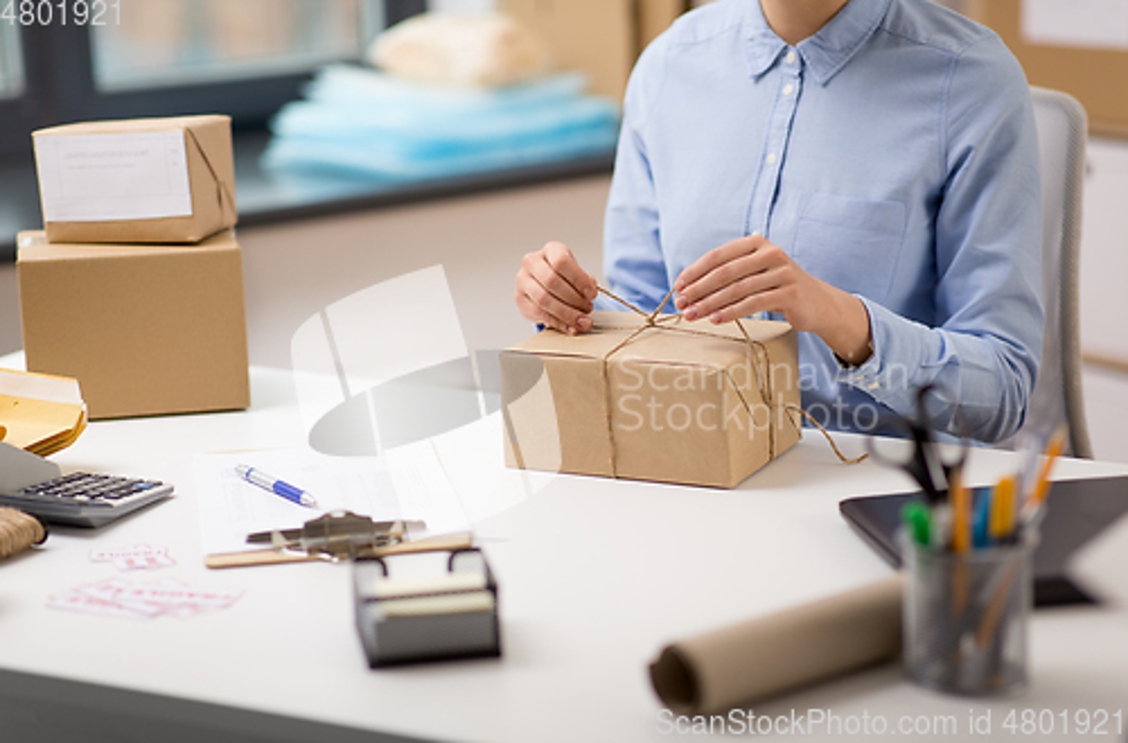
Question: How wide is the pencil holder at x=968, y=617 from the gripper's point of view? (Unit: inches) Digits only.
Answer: 3.2

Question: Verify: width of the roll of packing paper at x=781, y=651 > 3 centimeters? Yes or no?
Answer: yes

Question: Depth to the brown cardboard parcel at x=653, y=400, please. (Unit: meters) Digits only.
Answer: 1.532

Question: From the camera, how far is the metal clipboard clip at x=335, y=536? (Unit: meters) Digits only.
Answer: 1.461

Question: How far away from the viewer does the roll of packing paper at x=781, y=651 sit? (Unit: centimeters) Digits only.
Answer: 123.2

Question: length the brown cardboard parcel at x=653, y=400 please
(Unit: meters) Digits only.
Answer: 0.245

